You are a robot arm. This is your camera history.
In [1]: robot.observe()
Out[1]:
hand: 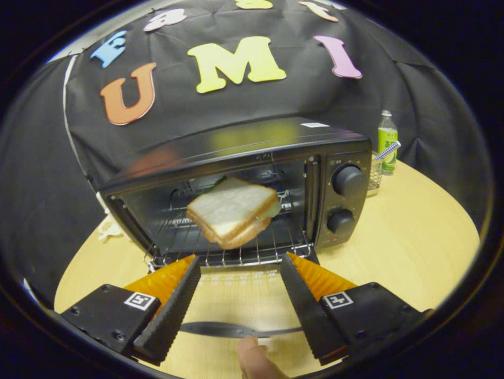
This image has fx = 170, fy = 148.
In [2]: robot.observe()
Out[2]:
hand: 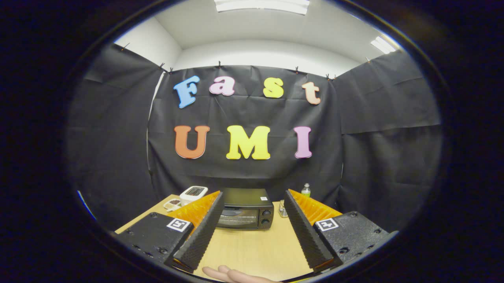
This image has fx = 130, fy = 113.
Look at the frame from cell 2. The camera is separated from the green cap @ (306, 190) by 770 mm.
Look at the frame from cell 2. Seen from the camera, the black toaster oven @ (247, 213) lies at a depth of 508 mm.
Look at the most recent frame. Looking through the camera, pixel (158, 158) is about 908 mm away.
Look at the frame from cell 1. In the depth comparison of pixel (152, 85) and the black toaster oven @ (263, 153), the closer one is the black toaster oven @ (263, 153).
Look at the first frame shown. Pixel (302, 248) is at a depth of 206 mm.
